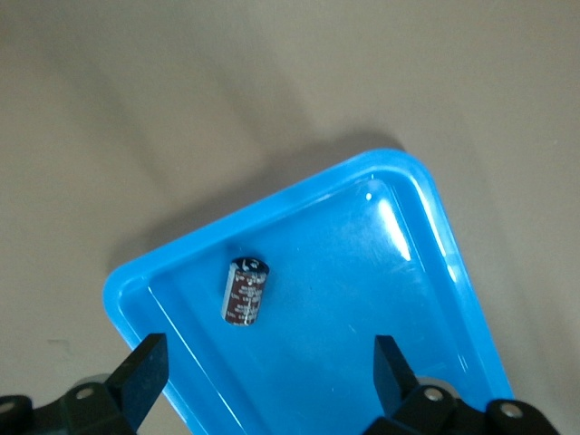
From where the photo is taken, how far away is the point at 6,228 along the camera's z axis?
0.952 feet

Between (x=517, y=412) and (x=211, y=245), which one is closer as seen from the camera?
(x=517, y=412)

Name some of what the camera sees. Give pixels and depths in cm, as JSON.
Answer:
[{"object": "capacitor", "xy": [245, 291], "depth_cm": 26.0}]

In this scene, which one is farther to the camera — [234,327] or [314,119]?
[234,327]

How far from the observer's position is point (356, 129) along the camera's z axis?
0.823ft

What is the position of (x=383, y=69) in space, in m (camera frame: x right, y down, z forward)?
(0.062, -0.103, 0.238)

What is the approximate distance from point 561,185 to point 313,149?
0.18 metres

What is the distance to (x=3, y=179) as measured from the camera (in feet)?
0.91

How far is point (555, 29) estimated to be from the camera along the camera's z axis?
22.5cm

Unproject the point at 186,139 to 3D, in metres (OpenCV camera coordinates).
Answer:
(-0.079, -0.061, 0.259)

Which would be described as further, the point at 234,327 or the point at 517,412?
the point at 234,327

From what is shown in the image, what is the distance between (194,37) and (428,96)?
0.17 meters

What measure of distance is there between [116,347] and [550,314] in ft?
1.24

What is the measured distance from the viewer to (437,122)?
0.25m

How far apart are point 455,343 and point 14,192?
1.259 feet

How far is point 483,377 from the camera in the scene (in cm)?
27.6

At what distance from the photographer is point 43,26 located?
0.24 m

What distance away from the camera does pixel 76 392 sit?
10.4cm
